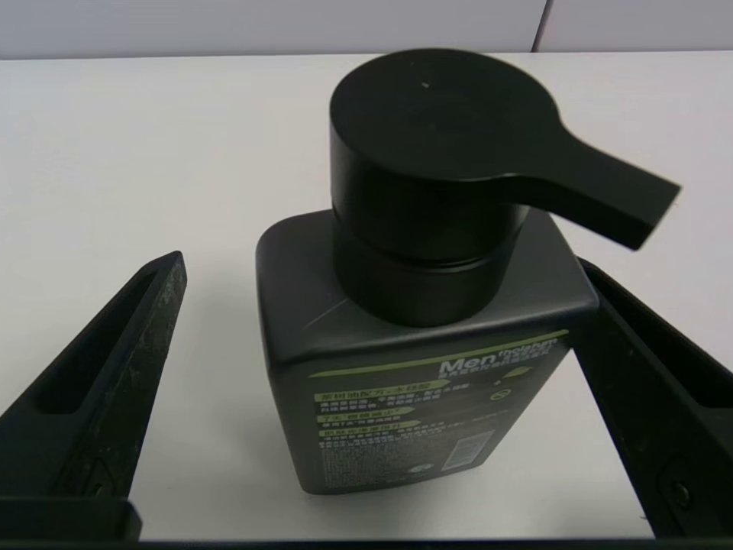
(1) Could you check which is nearer to the camera, the dark bottle near [415, 366] or the spot at pixel [163, 56]?
Solution: dark bottle near [415, 366]
(2) Given the spot at pixel [287, 55] and the spot at pixel [292, 405], return the one closer to the camera.
Solution: spot at pixel [292, 405]
(3) how far away is the spot at pixel [287, 55] from the dark bottle near [415, 366]
(in millimeters) Digits only.
Solution: 311
(4) Give me the depth of the spot at pixel [395, 205]. (in millimeters) Digits only.
Solution: 66
(5) How far back from the lens is the spot at pixel [532, 98]? (in millimeters) Digits only.
Solution: 71
